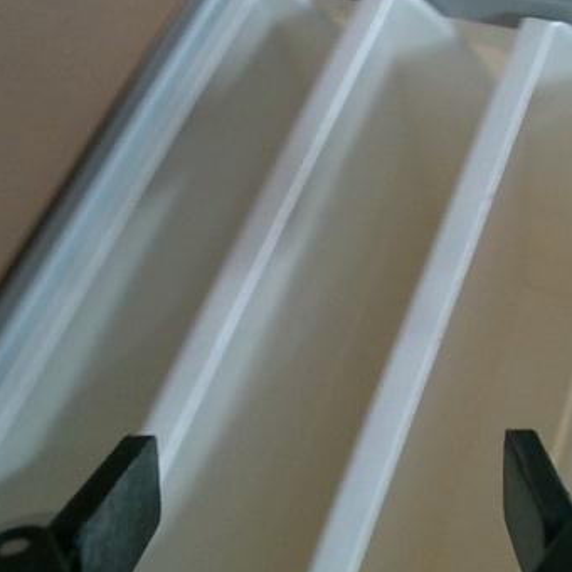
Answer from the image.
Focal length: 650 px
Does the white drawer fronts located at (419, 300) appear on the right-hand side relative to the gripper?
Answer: yes
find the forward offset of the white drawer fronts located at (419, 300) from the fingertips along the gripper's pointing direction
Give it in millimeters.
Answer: about 38 mm
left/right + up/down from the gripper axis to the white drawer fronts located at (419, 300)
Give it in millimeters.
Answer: right 24 mm and up 30 mm
